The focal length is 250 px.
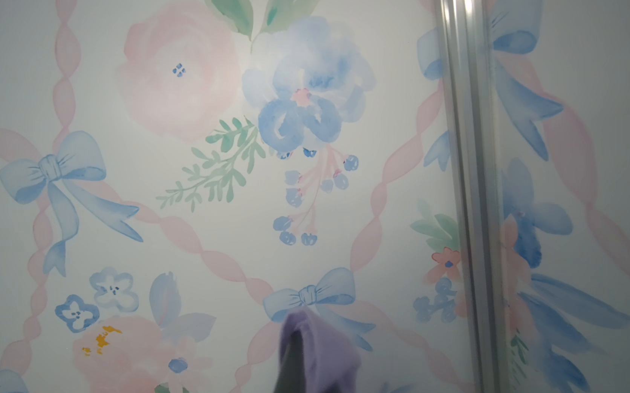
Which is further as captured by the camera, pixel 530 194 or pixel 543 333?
pixel 543 333

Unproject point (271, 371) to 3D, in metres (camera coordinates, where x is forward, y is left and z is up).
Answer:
(0.411, 0.072, -0.272)

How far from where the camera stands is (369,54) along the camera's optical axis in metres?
0.305

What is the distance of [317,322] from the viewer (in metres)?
0.092

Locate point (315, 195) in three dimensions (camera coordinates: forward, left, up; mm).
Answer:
(345, 1, 0)

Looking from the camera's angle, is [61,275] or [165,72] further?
[61,275]

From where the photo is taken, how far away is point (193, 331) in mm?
387

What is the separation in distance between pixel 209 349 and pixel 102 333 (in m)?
0.167

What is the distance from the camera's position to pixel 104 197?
1.093ft

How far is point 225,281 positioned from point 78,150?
9.88 inches

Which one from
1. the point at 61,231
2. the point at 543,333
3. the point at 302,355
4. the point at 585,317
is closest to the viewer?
the point at 302,355

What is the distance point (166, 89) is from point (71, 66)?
11.3cm

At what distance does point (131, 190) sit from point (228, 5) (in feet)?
0.821

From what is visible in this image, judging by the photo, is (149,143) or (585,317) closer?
(585,317)

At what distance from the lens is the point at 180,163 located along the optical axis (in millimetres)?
328

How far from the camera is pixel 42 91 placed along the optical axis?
0.982ft

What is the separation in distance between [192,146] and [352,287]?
0.958 feet

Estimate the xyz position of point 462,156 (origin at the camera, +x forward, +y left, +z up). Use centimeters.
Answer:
(31.4, -17.8, 4.5)

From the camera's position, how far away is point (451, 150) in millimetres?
334

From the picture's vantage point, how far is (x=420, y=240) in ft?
1.205

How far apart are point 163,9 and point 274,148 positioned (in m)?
0.189

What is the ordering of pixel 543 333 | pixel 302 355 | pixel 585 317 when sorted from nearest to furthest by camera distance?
pixel 302 355 → pixel 585 317 → pixel 543 333

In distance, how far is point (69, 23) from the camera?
28.4cm
